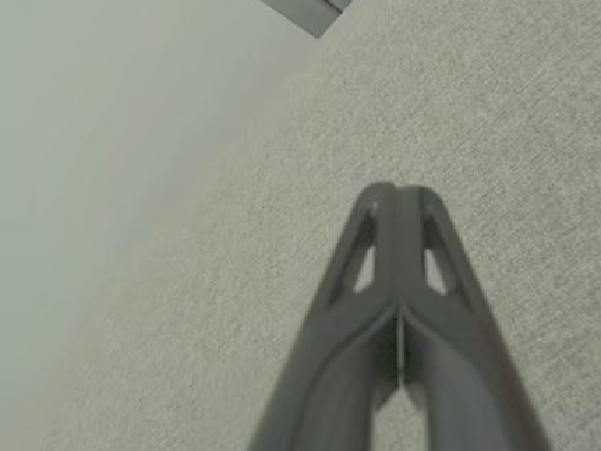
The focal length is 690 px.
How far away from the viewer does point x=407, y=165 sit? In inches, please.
10.4 inches

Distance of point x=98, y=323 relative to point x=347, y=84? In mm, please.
301 millimetres

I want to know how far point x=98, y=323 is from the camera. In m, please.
0.550 metres

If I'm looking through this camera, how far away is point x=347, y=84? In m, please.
0.352 metres

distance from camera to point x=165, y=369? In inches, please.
15.1 inches

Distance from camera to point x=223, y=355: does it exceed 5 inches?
Yep

